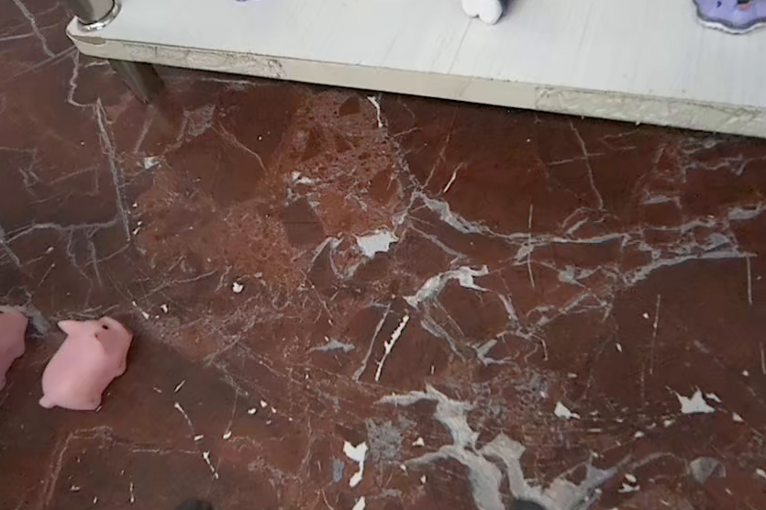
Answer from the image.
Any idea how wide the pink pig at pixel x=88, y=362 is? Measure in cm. 3.4 cm
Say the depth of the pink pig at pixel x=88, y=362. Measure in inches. 11.9 in
